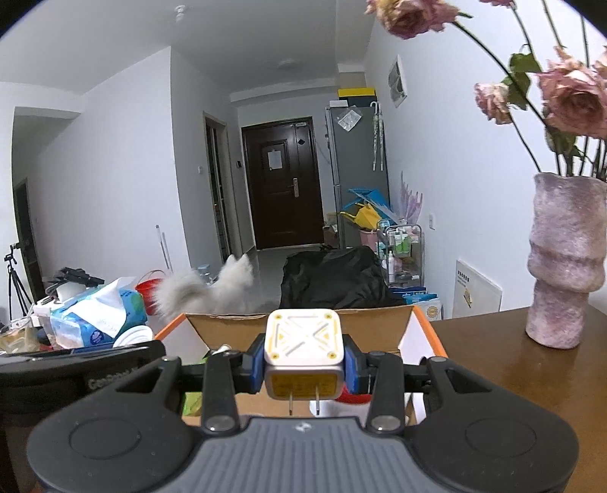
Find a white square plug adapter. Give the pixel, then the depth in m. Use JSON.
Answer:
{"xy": [304, 351], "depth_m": 0.122}

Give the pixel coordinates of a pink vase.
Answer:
[565, 262]

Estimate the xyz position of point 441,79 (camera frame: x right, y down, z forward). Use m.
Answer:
(0.659, -0.936, 0.998)

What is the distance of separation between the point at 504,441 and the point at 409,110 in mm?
2062

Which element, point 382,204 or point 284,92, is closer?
point 382,204

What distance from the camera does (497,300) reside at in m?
0.861

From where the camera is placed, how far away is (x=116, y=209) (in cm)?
243.6

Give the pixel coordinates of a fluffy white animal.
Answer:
(212, 288)

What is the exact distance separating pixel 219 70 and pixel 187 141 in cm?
135.5

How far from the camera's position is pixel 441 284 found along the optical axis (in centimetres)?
149.6

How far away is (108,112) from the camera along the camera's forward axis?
2.125 metres

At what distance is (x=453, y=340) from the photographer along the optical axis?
36.6 centimetres

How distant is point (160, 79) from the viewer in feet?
6.654

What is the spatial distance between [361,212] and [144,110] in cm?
238.5

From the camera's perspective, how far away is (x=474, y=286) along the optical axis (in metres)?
1.046

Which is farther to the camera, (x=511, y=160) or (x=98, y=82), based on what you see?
(x=98, y=82)

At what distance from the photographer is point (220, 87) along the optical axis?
3.397 m

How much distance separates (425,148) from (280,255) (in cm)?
295.1

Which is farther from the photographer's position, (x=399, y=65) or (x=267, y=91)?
(x=267, y=91)

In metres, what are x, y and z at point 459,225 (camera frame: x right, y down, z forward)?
(0.739, -0.232, 1.191)
